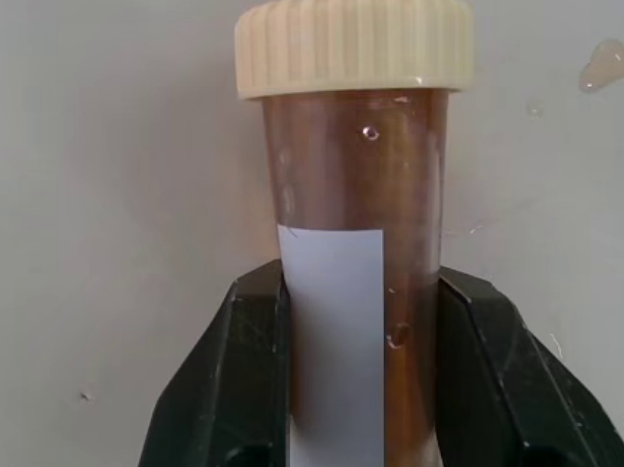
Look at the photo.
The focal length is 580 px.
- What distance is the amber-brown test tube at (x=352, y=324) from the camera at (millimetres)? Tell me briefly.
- Measured from the camera, the amber-brown test tube at (x=352, y=324) is 76 millimetres away.
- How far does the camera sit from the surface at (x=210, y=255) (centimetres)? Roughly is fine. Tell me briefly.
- In camera coordinates, the surface at (x=210, y=255) has a depth of 10 centimetres.
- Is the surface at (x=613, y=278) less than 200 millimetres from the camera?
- yes
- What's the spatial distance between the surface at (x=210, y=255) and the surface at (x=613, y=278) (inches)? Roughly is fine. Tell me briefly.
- The Euclidean distance from the surface at (x=210, y=255) to the surface at (x=613, y=278) measures 3 inches.
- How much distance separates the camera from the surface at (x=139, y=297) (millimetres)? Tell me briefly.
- From where the picture was taken, the surface at (x=139, y=297) is about 105 millimetres away.
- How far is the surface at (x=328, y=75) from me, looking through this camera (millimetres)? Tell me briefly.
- From where the picture was taken, the surface at (x=328, y=75) is about 69 millimetres away.
